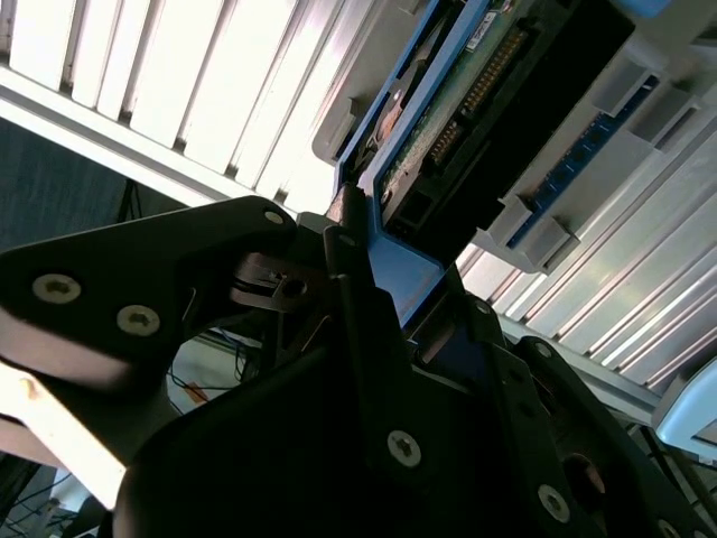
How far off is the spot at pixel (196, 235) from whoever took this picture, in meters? ~0.093 meters
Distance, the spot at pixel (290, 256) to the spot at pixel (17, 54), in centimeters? ~30.0 centimeters
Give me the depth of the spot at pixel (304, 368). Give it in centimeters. ~7.9 centimeters
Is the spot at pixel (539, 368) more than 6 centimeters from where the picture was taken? yes
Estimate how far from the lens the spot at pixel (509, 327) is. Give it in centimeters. ~39.8 centimeters
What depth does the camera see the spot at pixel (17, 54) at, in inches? ~11.2 inches
